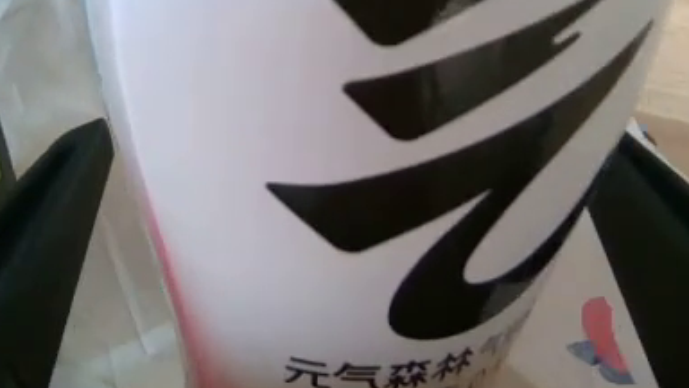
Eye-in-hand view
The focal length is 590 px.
- point-to-point distance the surface at <679, 255>–the surface at <587, 367>: 9.4 cm
- the surface at <679, 255> distance from viewpoint: 9.3 cm
- the surface at <8, 20> to the surface at <241, 112> straight line: 17.3 cm
